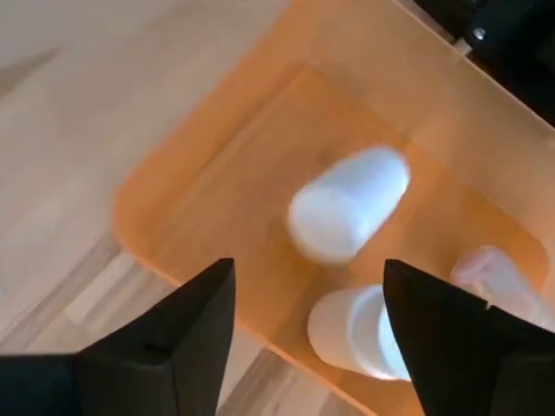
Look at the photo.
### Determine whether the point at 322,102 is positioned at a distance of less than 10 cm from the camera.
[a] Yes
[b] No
b

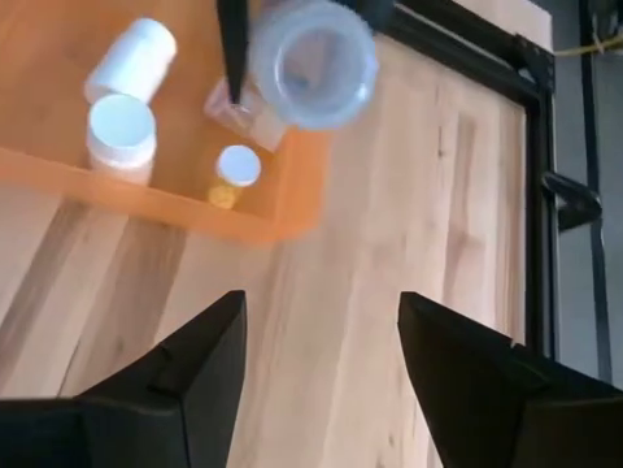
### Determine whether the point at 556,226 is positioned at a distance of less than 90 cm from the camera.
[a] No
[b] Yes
b

